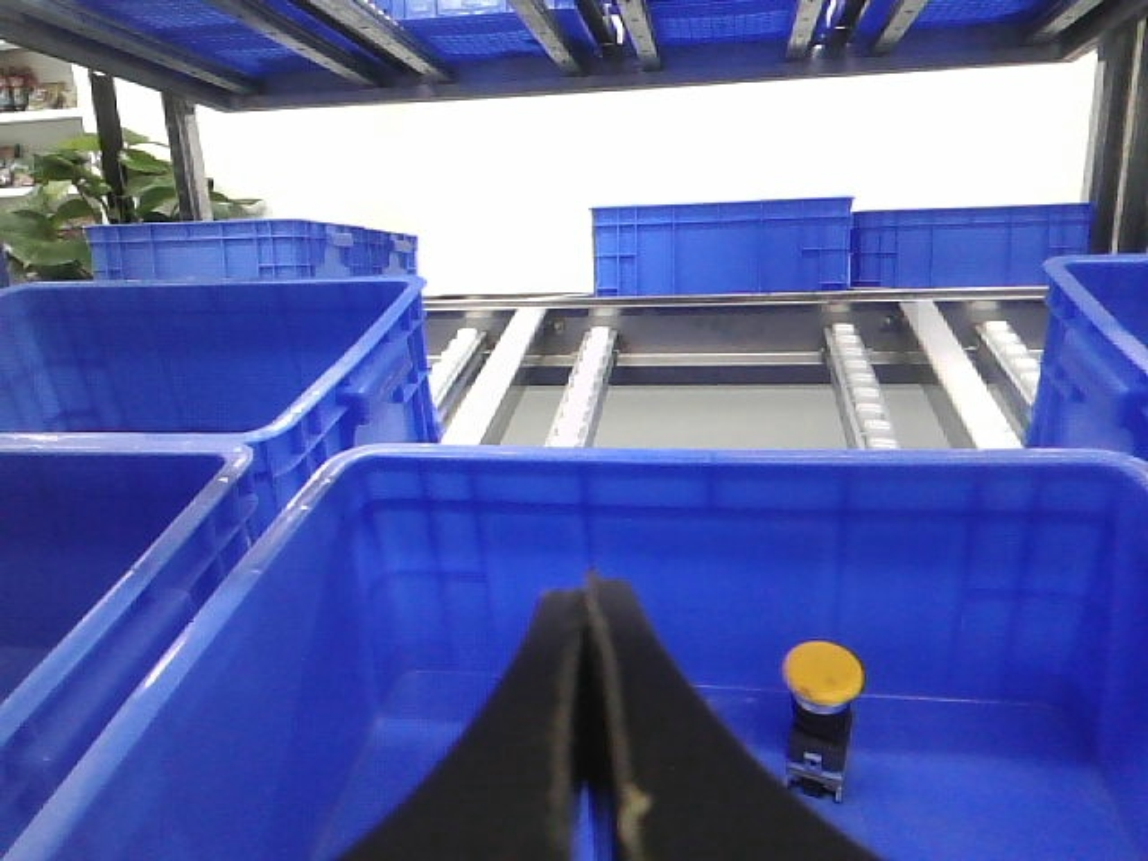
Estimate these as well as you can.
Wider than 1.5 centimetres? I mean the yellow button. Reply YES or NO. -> YES
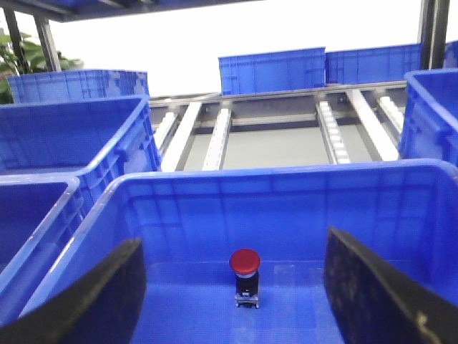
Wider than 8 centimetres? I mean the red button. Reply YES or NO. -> NO
